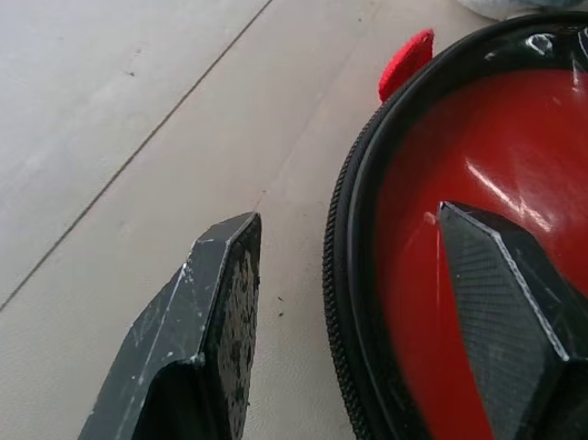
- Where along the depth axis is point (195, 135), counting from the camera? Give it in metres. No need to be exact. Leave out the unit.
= 0.14
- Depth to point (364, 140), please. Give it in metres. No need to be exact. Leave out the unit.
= 0.13
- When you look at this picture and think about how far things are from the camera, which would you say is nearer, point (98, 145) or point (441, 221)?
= point (441, 221)
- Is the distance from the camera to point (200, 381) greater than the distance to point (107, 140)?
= No
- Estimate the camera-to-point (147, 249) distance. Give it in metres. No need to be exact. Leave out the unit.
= 0.13
